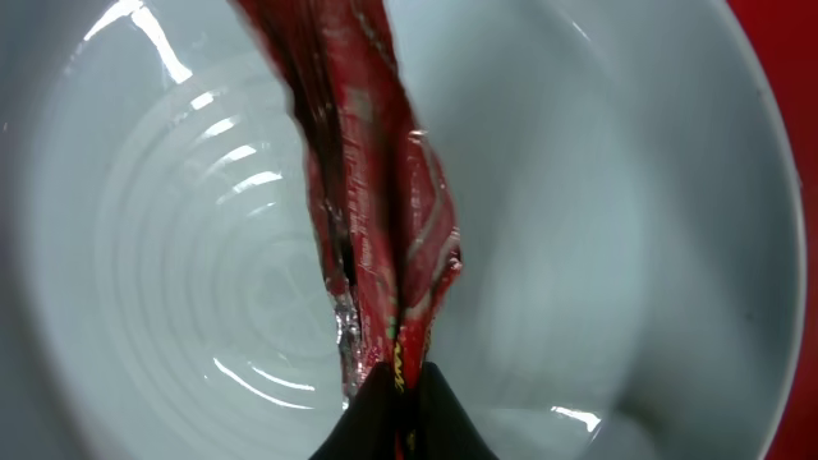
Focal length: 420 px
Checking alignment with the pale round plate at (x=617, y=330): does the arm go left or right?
right
